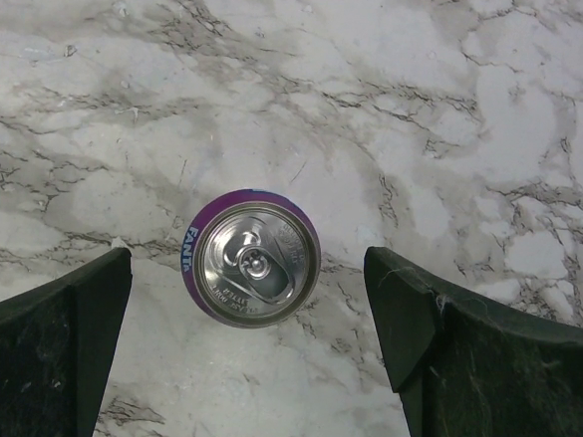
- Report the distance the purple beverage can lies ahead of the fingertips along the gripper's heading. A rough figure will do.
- 9 mm from the fingertips.
